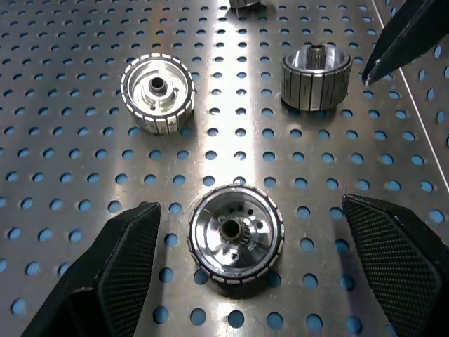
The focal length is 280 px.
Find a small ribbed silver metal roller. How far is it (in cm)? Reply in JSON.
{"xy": [317, 69], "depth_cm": 14.2}
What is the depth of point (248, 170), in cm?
14.2
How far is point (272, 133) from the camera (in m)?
0.155
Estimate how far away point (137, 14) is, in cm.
21.9
